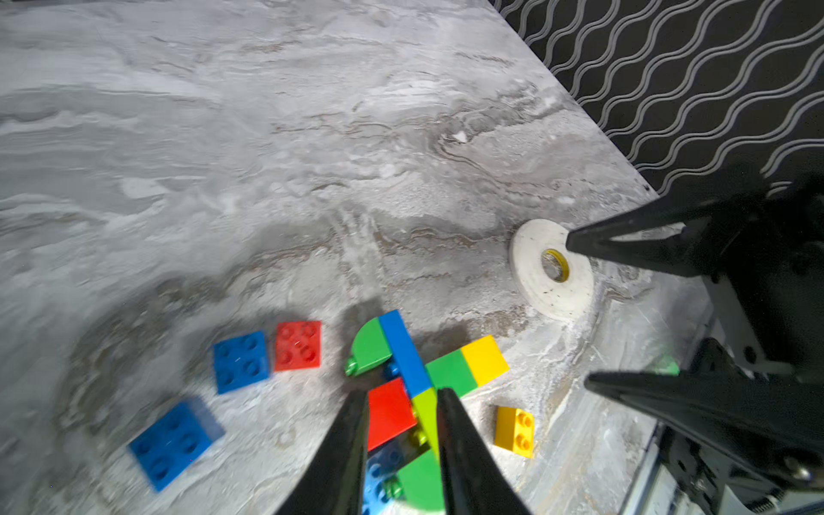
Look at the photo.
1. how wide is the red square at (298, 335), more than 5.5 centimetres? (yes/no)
no
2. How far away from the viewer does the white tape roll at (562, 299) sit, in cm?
34.1 centimetres
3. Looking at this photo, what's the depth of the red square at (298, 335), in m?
0.214 metres
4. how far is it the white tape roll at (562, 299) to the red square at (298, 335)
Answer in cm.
29.4 centimetres
